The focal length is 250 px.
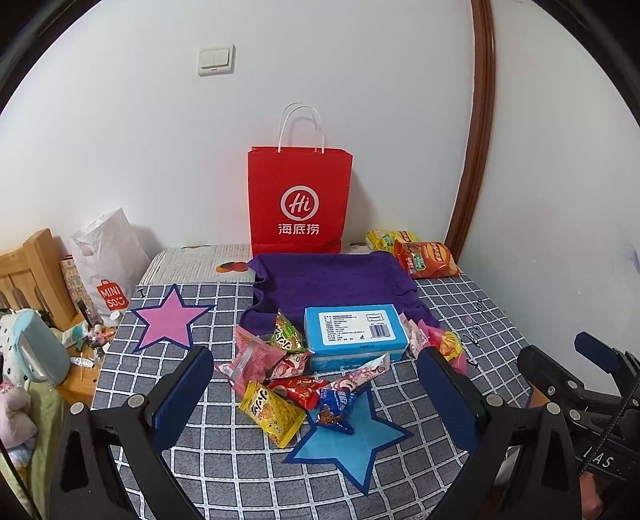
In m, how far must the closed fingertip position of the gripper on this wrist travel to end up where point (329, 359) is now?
0.24

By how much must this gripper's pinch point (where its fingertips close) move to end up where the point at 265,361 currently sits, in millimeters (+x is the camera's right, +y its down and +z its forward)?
(-70, 82, 194)

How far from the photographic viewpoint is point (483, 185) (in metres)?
0.65

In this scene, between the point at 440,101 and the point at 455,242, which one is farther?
the point at 455,242

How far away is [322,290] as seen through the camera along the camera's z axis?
0.53 metres

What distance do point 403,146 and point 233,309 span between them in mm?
627

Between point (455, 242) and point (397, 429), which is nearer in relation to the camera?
point (397, 429)

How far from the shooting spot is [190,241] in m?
0.65

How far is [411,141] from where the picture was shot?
1.978ft

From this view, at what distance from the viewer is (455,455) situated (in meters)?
0.24

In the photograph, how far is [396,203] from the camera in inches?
28.18

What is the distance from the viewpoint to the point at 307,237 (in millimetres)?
589

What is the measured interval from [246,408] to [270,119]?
60.6 cm

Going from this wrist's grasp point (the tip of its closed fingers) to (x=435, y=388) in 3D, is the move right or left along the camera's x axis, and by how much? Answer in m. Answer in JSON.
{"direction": "right", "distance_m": 0.051}

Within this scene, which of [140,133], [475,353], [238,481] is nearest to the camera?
[238,481]

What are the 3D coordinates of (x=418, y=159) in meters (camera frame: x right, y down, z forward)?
(0.314, -0.360, 0.640)

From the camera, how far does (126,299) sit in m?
0.52

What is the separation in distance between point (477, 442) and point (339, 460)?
263 mm

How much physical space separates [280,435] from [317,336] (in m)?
0.15

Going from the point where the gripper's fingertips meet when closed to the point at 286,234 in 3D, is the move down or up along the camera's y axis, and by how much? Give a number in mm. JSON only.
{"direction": "up", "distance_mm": 138}

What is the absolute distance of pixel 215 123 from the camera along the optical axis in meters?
0.48

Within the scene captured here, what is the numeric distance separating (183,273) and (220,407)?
0.36m

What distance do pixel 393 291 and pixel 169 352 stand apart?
0.48m

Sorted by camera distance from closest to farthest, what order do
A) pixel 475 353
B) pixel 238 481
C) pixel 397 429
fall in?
pixel 238 481
pixel 397 429
pixel 475 353

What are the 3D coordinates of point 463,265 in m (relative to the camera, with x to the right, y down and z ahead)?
(0.556, -0.046, 0.806)

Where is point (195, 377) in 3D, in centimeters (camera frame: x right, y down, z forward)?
(-4.9, 4.0, 8.6)
